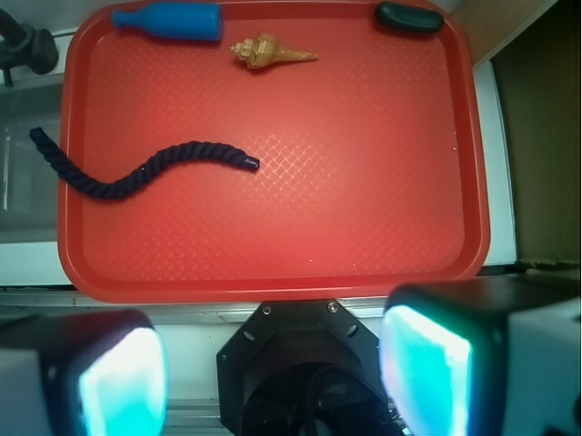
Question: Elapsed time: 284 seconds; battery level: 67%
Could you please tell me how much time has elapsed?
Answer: The elapsed time is 284 seconds.

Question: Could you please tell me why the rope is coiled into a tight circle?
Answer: The rope isn't coiled into a circle; it is stretched out in a wavy line.

Question: Between the red tray at pixel (363, 227) and the surface at (148, 65), what's the distance?
Answer: Approximately 268 mm.

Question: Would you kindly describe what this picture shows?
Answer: Seen from above, a red tray holds a dark twisted rope, a seashell, a blue bottle-shaped object and a dark green rounded object, with dark gripper parts and bright bluish lights at the bottom.

Question: depth from camera for the surface at (304, 362)
Answer: Approximately 201 mm.

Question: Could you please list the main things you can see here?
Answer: Red tray, blue bottle-shaped object, seashell, dark rope, dark green object

Question: What's the distance to the surface at (379, 185) from the camera position?
Answer: Approximately 292 mm.

